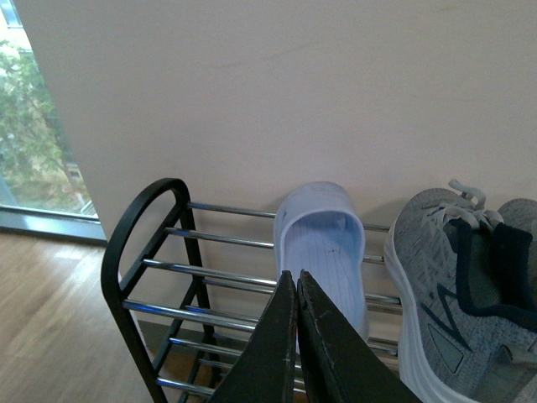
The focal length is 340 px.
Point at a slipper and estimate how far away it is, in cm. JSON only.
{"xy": [320, 239], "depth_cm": 39.9}
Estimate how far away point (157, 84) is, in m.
0.419
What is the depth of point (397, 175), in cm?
42.8
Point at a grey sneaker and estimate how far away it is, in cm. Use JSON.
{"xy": [457, 262], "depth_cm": 24.8}
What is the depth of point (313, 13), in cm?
34.9
